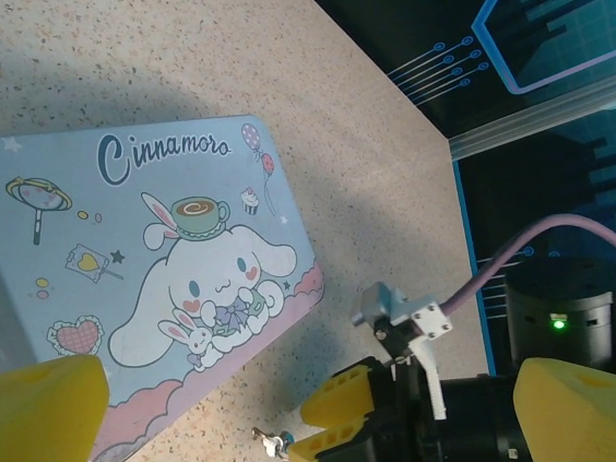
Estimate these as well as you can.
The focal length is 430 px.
more distant of the spot at pixel <149, 66> / the spot at pixel <172, 451>: The spot at pixel <149, 66>.
d(the spot at pixel <499, 338>, the spot at pixel <580, 282>): 0.61 meters.
sensor-to-spot at pixel <185, 318> distance: 0.19 meters.
